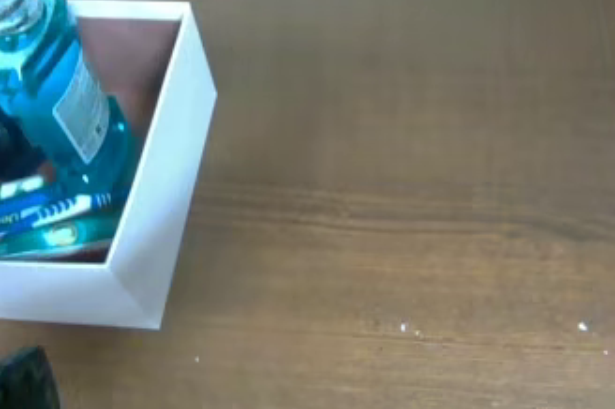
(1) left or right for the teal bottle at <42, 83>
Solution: left
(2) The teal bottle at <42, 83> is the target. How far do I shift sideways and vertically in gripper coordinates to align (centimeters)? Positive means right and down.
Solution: [-17.1, 3.1]
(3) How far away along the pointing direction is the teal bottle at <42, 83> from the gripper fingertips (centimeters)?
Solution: 24.9
